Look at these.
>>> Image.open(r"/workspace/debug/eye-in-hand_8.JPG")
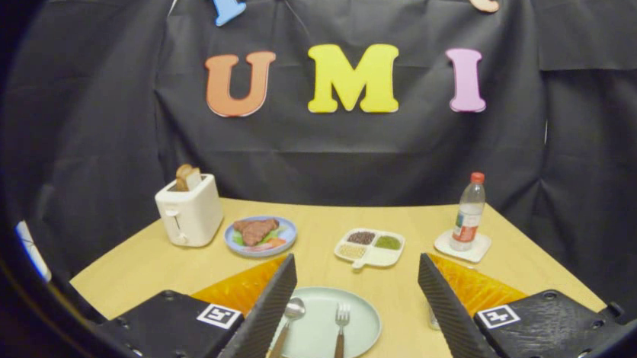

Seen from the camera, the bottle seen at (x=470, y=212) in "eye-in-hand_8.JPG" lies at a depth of 467mm.
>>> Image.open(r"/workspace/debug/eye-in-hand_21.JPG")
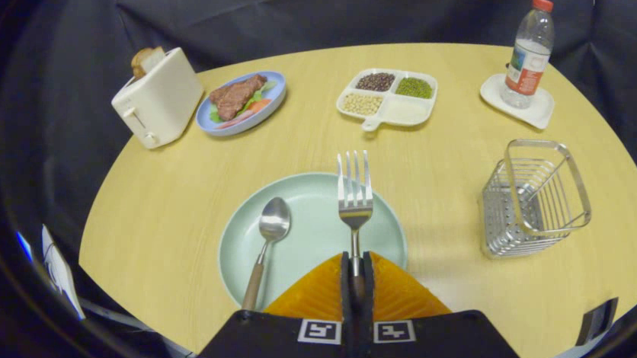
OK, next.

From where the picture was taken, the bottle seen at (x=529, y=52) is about 205mm away.
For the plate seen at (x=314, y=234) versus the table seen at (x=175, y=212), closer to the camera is the plate.
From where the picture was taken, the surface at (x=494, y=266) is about 191mm away.
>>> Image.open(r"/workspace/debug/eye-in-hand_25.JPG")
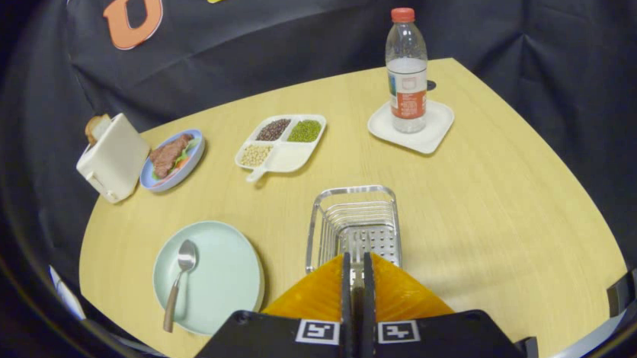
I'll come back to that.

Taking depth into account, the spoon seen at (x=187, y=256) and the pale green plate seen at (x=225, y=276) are 83mm apart.
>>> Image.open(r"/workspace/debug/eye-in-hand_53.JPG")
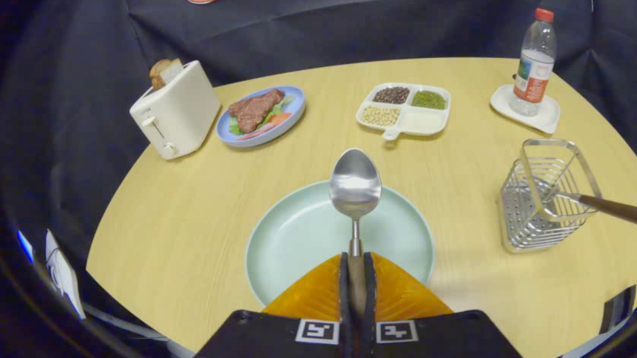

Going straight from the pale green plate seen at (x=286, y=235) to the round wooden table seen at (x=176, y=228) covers 211mm.
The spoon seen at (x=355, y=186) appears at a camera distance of 186mm.
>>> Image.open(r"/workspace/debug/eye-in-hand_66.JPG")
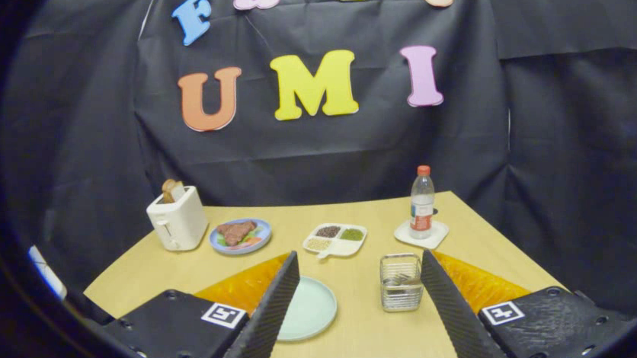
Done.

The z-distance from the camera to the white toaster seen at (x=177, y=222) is 591mm.
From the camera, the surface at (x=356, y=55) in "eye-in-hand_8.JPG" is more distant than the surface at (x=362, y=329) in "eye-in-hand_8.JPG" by 505mm.
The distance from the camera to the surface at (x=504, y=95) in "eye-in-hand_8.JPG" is 739mm.
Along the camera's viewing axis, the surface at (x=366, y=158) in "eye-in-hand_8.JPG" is 935mm out.
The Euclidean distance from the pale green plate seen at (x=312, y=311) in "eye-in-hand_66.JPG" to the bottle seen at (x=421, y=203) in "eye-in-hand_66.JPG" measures 384mm.
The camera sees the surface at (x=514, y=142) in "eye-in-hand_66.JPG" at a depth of 790mm.
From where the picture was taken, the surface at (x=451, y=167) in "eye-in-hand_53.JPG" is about 298mm away.
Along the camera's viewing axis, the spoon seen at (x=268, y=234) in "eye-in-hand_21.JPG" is 271mm out.
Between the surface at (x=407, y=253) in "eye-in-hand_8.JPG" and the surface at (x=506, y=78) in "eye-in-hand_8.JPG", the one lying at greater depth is the surface at (x=506, y=78) in "eye-in-hand_8.JPG".
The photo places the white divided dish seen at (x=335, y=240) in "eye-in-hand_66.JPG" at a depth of 658mm.
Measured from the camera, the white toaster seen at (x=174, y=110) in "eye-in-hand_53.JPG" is 389mm away.
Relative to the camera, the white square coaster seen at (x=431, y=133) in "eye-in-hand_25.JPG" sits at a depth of 359mm.
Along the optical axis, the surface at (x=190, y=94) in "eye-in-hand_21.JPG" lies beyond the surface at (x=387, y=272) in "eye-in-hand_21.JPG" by 357mm.
